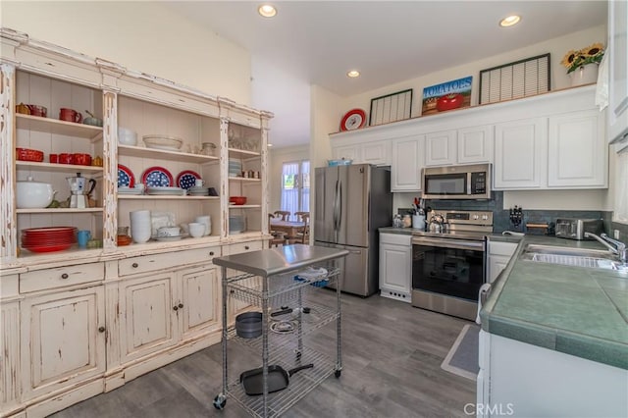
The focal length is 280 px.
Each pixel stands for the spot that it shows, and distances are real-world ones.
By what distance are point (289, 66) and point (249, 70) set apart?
1.95 ft

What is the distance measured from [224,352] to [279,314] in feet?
1.50

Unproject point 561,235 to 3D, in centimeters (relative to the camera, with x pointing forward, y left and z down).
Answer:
(270, -240, 26)

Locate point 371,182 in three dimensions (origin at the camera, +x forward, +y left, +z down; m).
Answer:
(3.60, -0.74, -0.35)

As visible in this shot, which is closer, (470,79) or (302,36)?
(302,36)

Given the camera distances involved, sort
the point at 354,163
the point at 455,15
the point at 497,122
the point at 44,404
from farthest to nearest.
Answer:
the point at 354,163, the point at 497,122, the point at 455,15, the point at 44,404

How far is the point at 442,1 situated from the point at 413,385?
10.0ft

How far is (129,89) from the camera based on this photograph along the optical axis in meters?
2.02

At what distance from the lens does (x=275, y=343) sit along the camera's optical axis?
247cm

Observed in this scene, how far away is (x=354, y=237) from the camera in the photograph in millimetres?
3701

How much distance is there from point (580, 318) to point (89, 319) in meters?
2.48

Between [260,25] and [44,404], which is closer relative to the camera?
[44,404]

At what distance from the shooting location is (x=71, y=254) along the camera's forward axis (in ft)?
5.75

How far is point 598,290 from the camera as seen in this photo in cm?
104

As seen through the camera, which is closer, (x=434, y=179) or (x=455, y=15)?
(x=455, y=15)

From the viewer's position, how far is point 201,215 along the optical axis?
281 centimetres

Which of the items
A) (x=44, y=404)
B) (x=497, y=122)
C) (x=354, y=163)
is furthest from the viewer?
(x=354, y=163)

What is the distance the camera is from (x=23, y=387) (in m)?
1.59

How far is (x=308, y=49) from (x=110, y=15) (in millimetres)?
1845

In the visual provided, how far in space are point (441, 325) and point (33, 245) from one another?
11.2 feet

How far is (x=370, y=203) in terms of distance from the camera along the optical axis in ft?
11.8

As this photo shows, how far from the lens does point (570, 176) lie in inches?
106

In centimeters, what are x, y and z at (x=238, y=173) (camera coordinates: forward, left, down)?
(290, 79, -37)
